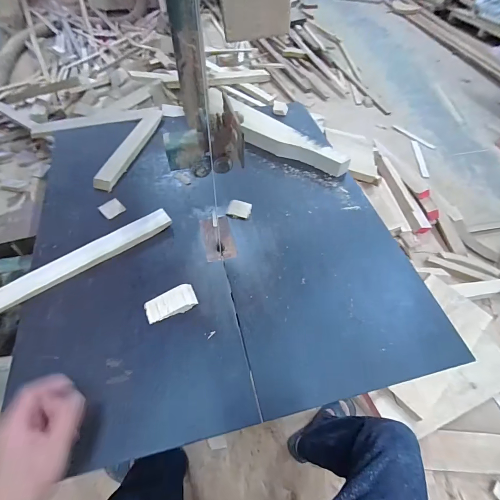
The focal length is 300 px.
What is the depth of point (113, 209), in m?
0.64
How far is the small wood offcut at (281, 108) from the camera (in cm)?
89.4
